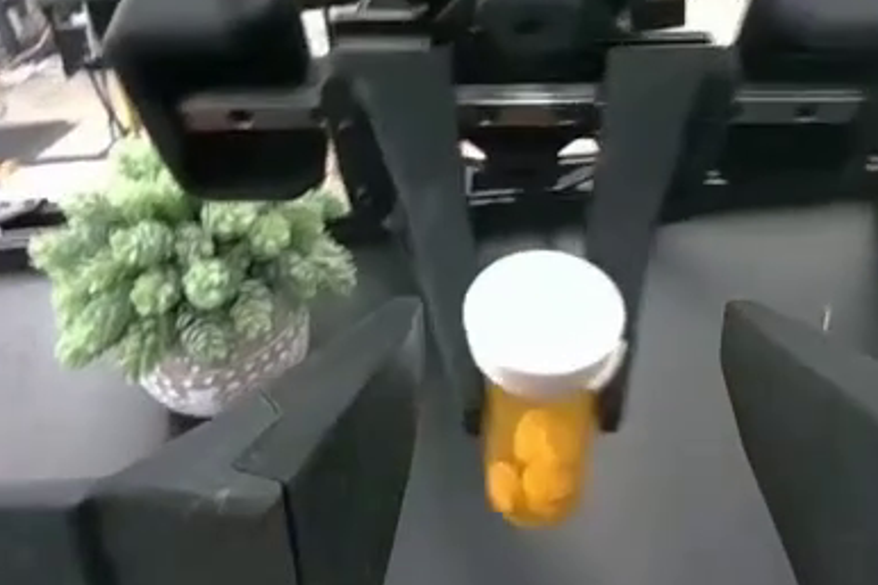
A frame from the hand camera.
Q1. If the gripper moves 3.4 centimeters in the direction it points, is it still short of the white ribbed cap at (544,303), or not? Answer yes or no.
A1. No.

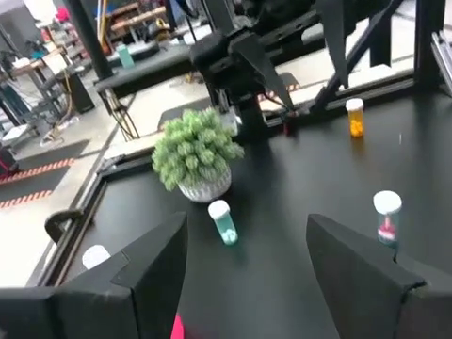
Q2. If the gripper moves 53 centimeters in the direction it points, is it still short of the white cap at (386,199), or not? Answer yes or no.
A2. No.

